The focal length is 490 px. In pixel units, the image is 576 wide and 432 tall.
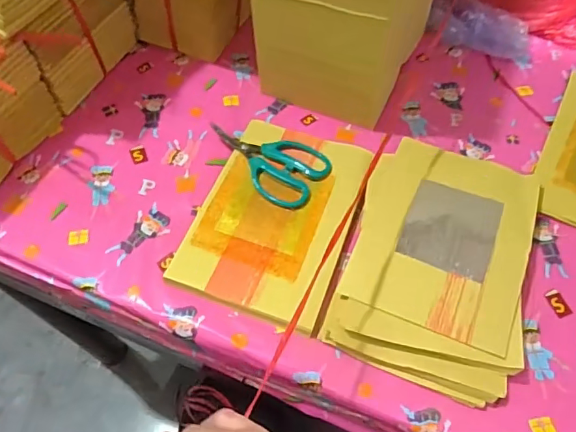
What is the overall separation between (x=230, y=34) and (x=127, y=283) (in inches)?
15.68

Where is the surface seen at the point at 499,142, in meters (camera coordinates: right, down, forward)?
(0.266, -0.092, 0.622)

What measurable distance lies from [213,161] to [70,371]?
2.825 ft

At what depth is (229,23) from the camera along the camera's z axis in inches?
27.74

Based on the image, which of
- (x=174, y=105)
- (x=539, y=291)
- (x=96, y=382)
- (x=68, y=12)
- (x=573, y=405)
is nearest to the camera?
(x=573, y=405)

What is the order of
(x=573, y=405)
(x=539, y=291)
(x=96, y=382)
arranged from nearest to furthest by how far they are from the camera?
(x=573, y=405) → (x=539, y=291) → (x=96, y=382)

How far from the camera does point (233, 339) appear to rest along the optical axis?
0.483 m

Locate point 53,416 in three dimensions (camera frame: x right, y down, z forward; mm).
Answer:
(-553, 471, 1164)

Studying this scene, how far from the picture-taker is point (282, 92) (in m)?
0.645

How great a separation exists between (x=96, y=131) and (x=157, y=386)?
796 mm

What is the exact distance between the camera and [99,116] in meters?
0.637

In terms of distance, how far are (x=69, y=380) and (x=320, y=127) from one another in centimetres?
94.3

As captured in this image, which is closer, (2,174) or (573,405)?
(573,405)

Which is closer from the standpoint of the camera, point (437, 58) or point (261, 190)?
point (261, 190)

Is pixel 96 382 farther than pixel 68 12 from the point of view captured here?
Yes

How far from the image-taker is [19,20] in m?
0.514

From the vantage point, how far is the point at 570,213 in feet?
1.840

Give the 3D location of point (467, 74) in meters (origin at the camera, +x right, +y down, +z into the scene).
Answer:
(0.249, -0.196, 0.686)

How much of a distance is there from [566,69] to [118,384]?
1.131m

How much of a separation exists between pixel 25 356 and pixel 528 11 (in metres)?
1.273

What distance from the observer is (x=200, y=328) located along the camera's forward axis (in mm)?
490

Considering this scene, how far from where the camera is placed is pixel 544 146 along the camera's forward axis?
24.26 inches

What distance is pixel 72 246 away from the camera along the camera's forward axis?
0.539 m
